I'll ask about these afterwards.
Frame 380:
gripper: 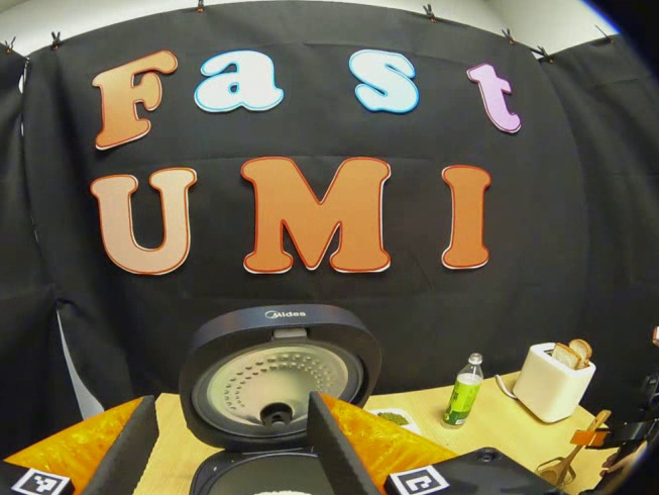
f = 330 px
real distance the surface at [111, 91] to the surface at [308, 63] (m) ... 0.593
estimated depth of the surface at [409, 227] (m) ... 0.820
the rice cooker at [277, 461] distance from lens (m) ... 0.336
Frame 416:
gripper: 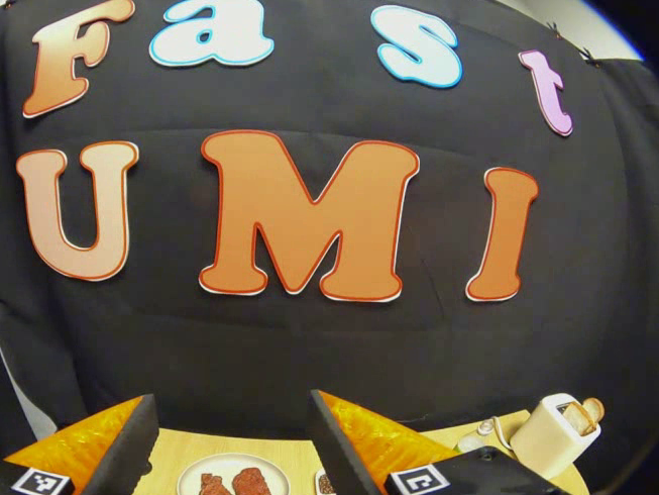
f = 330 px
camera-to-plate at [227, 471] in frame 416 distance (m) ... 0.452
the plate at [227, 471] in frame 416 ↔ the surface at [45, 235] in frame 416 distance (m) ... 0.667
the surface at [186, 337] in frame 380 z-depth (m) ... 0.773
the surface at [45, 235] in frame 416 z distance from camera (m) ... 0.469
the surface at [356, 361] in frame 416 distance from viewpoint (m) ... 0.598
